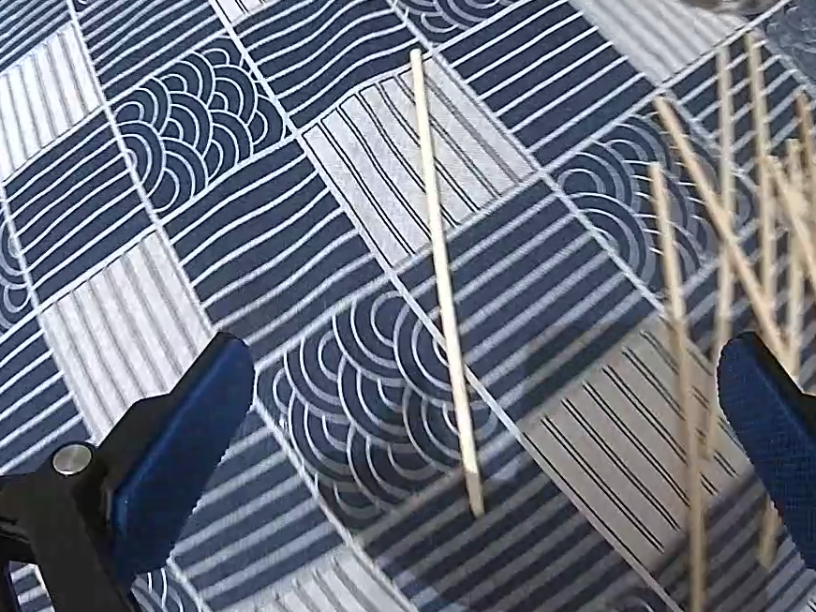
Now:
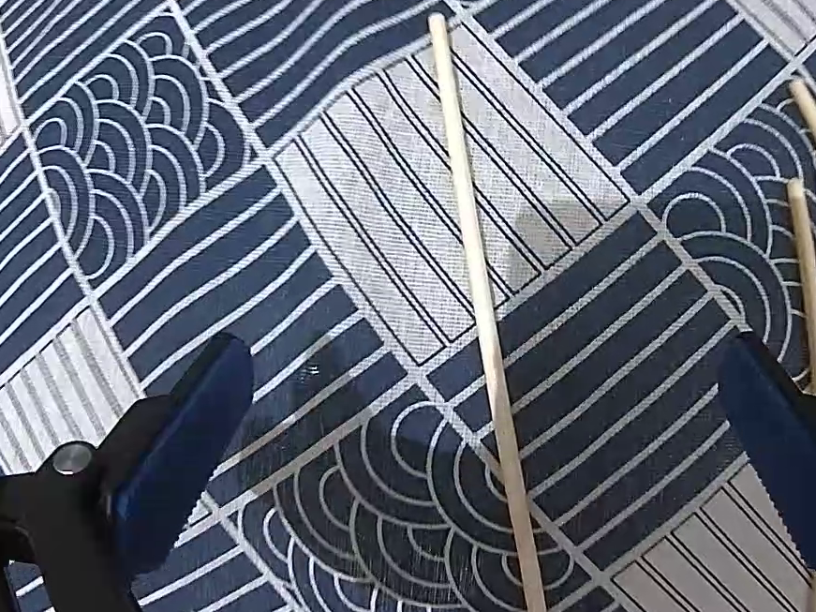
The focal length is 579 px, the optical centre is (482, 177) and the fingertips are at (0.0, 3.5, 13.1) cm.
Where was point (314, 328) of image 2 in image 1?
[324, 241]
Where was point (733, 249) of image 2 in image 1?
[607, 206]
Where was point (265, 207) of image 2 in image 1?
[296, 165]
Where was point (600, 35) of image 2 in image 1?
[524, 66]
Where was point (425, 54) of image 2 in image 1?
[407, 75]
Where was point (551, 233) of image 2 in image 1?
[483, 188]
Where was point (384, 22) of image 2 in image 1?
[380, 53]
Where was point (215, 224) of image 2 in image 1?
[259, 175]
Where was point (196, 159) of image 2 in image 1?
[247, 133]
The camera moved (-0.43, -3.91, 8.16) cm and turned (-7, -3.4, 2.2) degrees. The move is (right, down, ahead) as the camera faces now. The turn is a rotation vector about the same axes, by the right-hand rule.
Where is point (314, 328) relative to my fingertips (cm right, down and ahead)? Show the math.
Same point in image 1: (324, 241)
Lens distortion: small
Without the rotation = (324, 241) rotated by (7, 3.4, -2.2) degrees = (362, 175)
Parallax in y = 175 - 328 = -153 px
Pixels from centre = 175 - 177 = -2 px
Depth = (focal length × move down - pixels from centre × move ahead) / parallax = (579 × (-3.91) - (-2) × 8.16) / (-153) = (-2263.89 - (-16.32)) / (-153) = -2247.57 / (-153) = 14.7 cm
Right of the camera ≈ -4.5 cm
Down from the camera ≈ 4.0 cm
From the fingertips = (right, down, depth) - fingertips = (-4.5, 4.0, 14.7) - (0.0, 3.5, 13.1) = (-4.5, 0.5, 1.6) cm
If I closed now, would that point be between the fingertips? maybe
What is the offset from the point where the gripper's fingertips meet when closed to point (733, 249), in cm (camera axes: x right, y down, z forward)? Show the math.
Same point in image 1: (607, 206)
Lens distortion: noticeable, but triangulation still works here
Without the rotation = (607, 206) rotated by (7, 3.4, -2.2) degrees = (643, 129)
Parallax in y = 129 - 249 = -120 px
Pixels from centre = 129 - 177 = -48 px
Depth = (focal length × move down - pixels from centre × move ahead) / parallax = (579 × (-3.91) - (-48) × 8.16) / (-120) = (-2263.89 - (-391.68)) / (-120) = -1872.21 / (-120) = 15.6 cm
Right of the camera ≈ 7.3 cm
Down from the camera ≈ 2.1 cm
From the fingertips = (right, down, depth) - fingertips = (7.3, 2.1, 15.6) - (0.0, 3.5, 13.1) = (7.3, -1.4, 2.5) cm
If I closed now, would that point be between the fingertips? no
